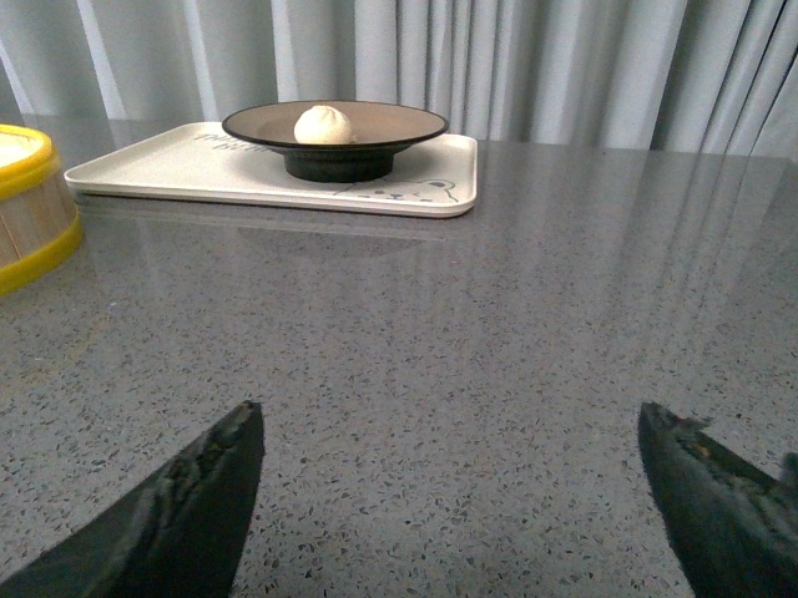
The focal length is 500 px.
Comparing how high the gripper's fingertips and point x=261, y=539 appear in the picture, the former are higher.
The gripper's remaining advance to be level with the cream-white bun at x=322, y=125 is 42.9 cm.
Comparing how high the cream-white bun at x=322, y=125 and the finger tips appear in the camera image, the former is higher.
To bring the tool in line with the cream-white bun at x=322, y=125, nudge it left.
